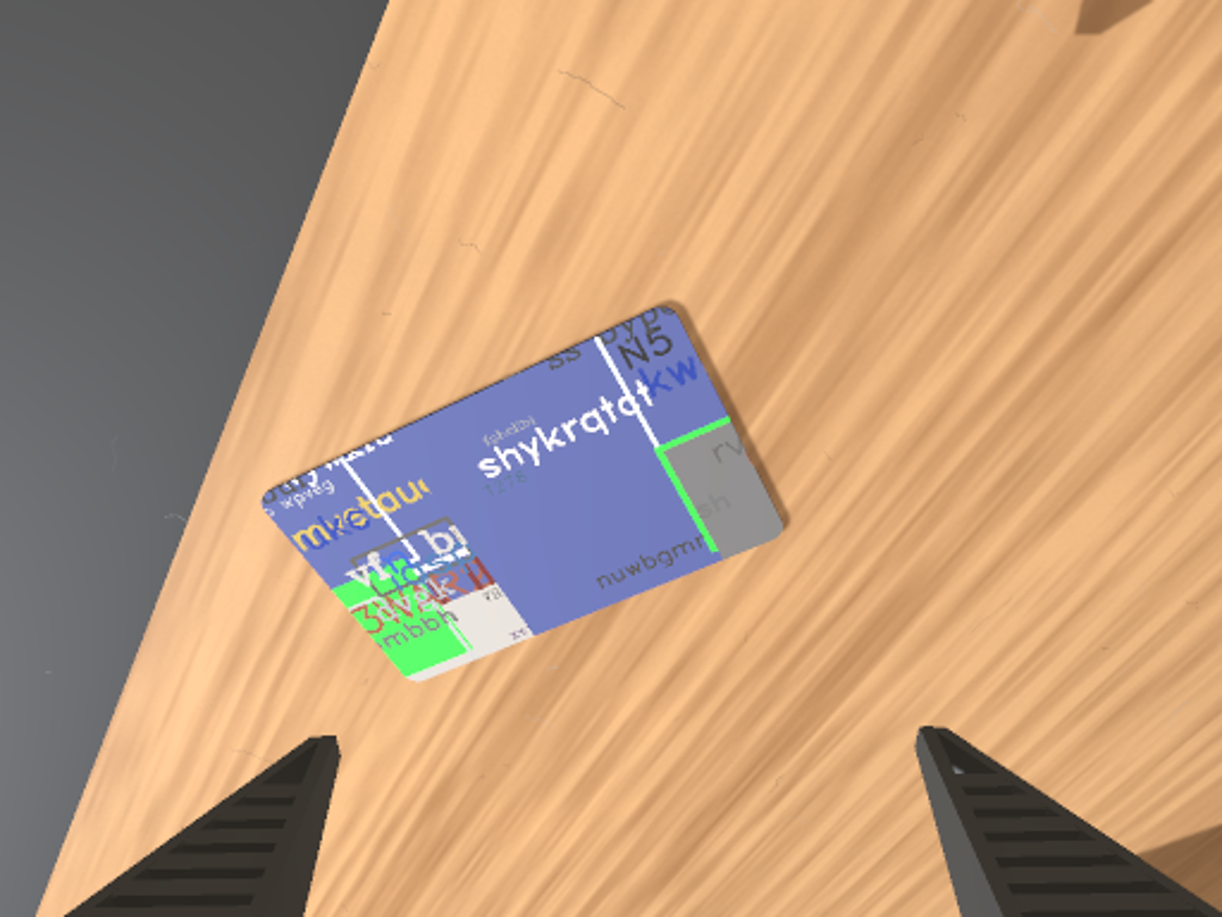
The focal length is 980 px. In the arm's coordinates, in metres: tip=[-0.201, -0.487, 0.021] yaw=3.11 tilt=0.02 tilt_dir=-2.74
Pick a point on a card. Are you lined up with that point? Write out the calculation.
Card: pixel (533, 500)
Spot straight below the gripper: (616, 496)
Error right in the image ≈ -0.016 m
Error up in the image ≈ -0.001 m
Image right, in the arm's axes = (cos(yaw), sin(yaw)) = (cos(3.11), sin(3.11)) = (-1.000, 0.032)
Image up, in the arm's axes = (-sin(yaw), cos(yaw)) = (-0.032, -1.000)
Move = error right · image right + error up · image up = -0.016 · (-1.000, 0.032) + (-0.001) · (-0.032, -1.000) = (0.016, 0.000) m
Goal = tip + move = (-0.201, -0.487) + (0.016, 0.000) = (-0.185, -0.487) m
Length of the move = √(0.016² + 0.000²) = 0.016 m
Lined up (within 0.02 m)? 0.016 < 0.02, so yes
